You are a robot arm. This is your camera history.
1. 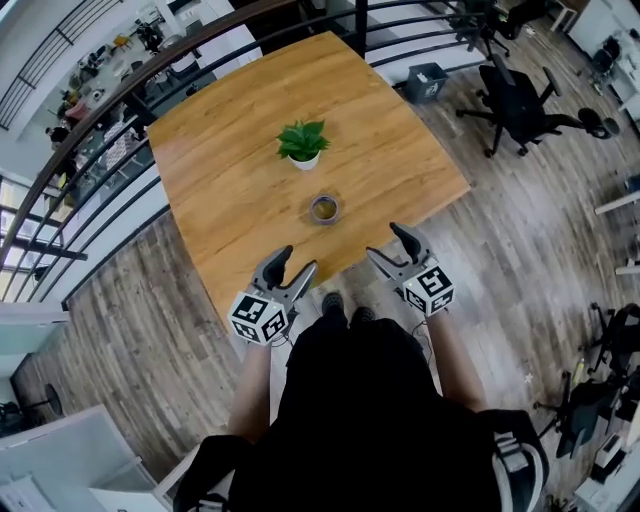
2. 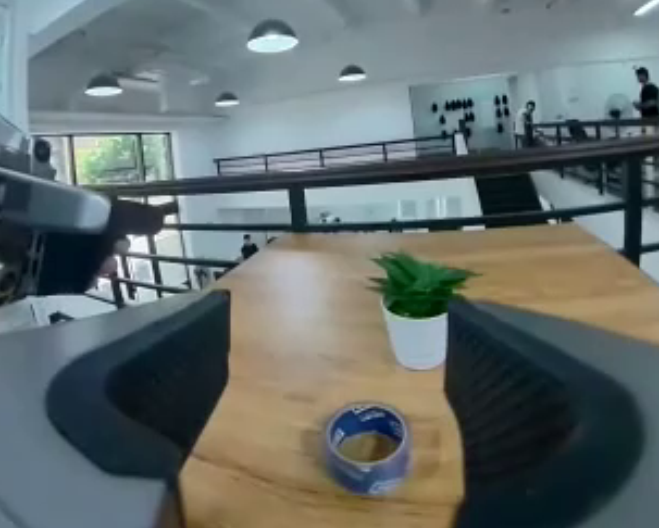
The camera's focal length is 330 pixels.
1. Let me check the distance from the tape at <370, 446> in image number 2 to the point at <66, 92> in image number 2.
21.1 ft
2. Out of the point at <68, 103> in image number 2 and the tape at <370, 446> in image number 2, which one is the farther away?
the point at <68, 103> in image number 2
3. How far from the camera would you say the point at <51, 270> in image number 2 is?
0.7 ft
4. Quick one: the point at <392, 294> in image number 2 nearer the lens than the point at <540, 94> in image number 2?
yes
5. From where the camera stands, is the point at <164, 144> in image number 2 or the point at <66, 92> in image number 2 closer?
the point at <66, 92> in image number 2
